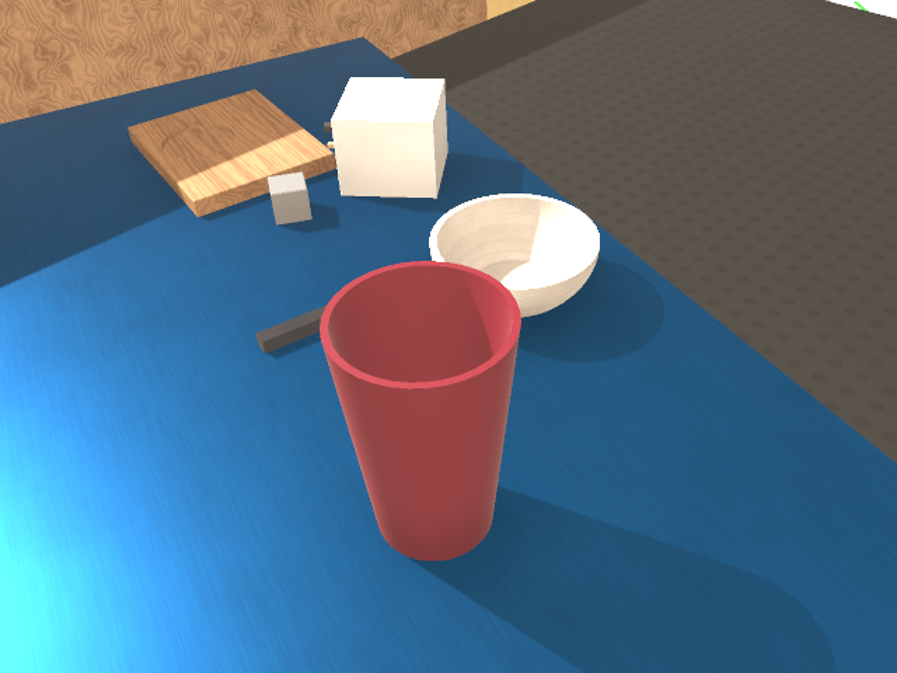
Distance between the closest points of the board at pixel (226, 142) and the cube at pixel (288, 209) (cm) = 2 centimeters
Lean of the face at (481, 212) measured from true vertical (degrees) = 11 degrees
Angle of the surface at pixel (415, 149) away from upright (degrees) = 0 degrees
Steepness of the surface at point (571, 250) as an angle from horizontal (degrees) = 58 degrees
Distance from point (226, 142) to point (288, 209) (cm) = 11 centimeters
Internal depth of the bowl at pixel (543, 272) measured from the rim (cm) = 3 centimeters
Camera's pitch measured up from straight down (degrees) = 50 degrees
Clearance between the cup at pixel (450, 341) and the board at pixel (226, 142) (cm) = 26 centimeters
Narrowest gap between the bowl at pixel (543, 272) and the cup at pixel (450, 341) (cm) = 9 centimeters
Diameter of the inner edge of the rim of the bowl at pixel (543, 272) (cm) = 8 centimeters
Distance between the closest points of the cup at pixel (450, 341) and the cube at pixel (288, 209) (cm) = 22 centimeters
